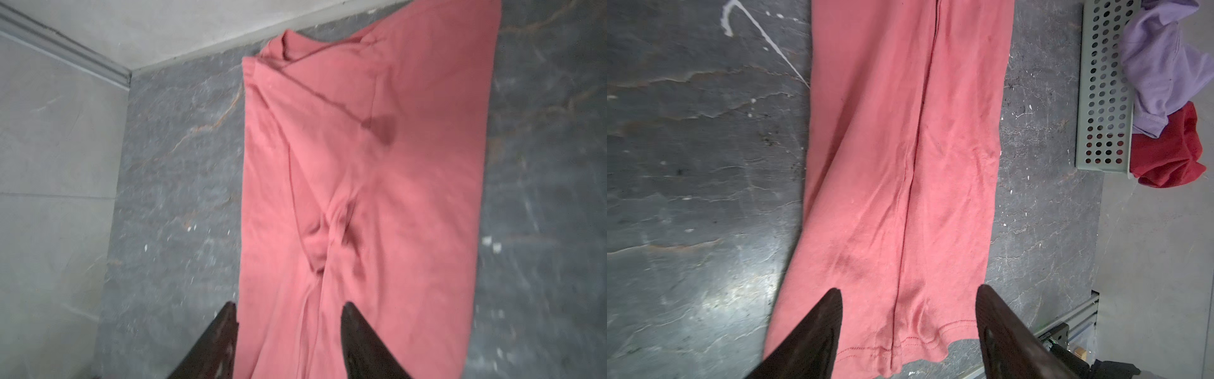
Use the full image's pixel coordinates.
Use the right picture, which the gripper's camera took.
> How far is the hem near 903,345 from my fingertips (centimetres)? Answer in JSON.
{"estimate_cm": 14.7}
